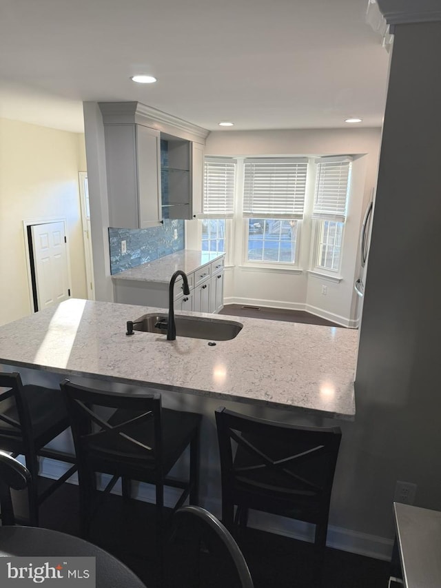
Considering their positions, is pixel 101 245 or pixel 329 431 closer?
pixel 329 431

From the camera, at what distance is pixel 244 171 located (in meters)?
5.80

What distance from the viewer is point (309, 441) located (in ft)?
4.11

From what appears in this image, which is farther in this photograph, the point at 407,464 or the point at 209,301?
the point at 209,301

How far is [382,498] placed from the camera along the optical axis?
5.75ft

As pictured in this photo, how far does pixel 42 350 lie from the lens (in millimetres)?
1949

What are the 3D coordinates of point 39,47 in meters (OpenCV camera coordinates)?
(-0.95, -1.30, 2.03)

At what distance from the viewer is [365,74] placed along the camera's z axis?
2.40 meters

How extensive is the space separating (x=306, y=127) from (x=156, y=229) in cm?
223

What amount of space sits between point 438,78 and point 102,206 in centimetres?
290

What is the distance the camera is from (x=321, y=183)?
546cm

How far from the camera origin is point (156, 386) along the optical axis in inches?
64.8

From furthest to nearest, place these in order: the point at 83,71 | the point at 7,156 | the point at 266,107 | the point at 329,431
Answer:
the point at 7,156 → the point at 266,107 → the point at 83,71 → the point at 329,431

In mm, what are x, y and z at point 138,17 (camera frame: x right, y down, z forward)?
(-349, -1172, 1631)

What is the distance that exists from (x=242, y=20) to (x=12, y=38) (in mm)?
1149

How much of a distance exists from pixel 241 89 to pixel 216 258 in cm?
238

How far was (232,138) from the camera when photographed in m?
5.12

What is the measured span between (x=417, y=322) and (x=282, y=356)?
26.0 inches

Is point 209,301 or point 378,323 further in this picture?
point 209,301

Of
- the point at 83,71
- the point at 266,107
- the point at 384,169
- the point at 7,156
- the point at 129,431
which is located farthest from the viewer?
the point at 7,156

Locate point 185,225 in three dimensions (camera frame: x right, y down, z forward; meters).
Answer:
(-0.52, -1.02, 5.67)

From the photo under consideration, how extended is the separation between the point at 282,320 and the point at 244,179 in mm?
2195

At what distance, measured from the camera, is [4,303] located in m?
4.51
